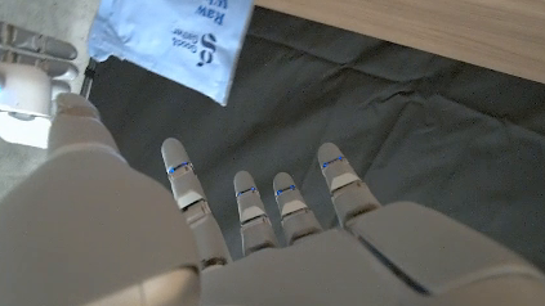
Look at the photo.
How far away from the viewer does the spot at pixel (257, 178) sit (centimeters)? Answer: 60.7 cm
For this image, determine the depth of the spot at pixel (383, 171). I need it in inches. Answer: 21.1 in
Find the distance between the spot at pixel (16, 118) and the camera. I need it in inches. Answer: 7.3 in
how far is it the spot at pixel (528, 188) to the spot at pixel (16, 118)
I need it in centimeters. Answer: 63.6 cm
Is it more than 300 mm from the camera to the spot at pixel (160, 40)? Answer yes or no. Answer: no
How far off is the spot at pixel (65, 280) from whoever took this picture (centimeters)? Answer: 3.6 cm
